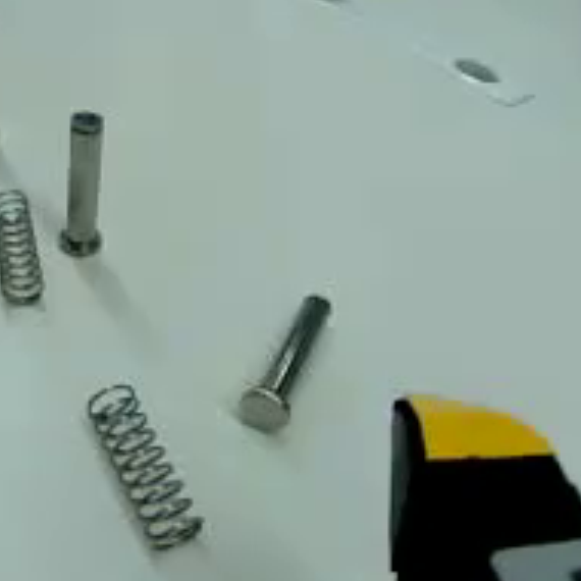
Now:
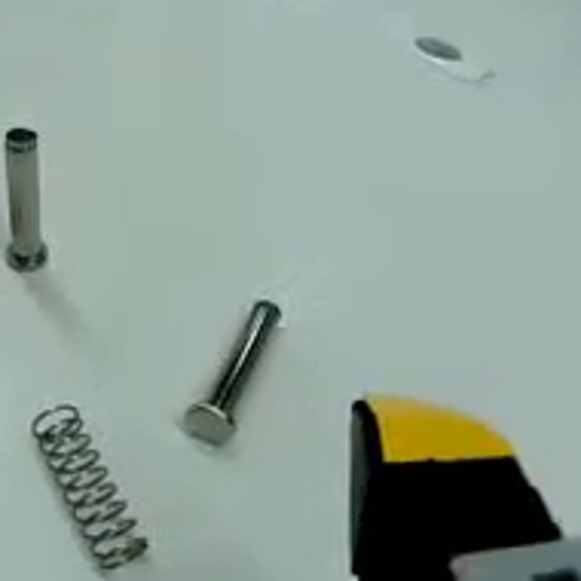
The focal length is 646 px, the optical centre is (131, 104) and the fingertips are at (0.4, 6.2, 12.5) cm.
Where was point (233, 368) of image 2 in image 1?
[287, 358]
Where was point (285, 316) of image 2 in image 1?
[334, 311]
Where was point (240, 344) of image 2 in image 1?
[292, 335]
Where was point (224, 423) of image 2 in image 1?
[280, 409]
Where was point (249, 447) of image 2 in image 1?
[299, 436]
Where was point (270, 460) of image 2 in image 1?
[318, 450]
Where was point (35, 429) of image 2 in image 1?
[90, 409]
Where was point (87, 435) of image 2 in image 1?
[143, 415]
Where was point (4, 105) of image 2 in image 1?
[55, 99]
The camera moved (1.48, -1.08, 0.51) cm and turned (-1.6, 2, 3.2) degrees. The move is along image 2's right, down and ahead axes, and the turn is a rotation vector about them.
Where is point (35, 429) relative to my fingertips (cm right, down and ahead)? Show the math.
Same point in image 1: (90, 409)
Lens distortion: too large to triangulate
Estimated depth ~ 18.0 cm
Right of the camera ~ -3.0 cm
Down from the camera ~ 10.0 cm
From the fingertips = (right, down, depth) - fingertips = (-3.0, 10.0, 18.0) - (0.4, 6.2, 12.5) = (-3.4, 3.8, 5.5) cm
Between the fingers? no
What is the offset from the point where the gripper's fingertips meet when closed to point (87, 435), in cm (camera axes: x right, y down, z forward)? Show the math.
Same point in image 1: (143, 415)
Lens distortion: too large to triangulate
Estimated depth ~ 18.0 cm
Right of the camera ~ -1.4 cm
Down from the camera ~ 10.2 cm
From the fingertips = (right, down, depth) - fingertips = (-1.4, 10.2, 18.0) - (0.4, 6.2, 12.5) = (-1.8, 4.0, 5.5) cm
Between the fingers? no
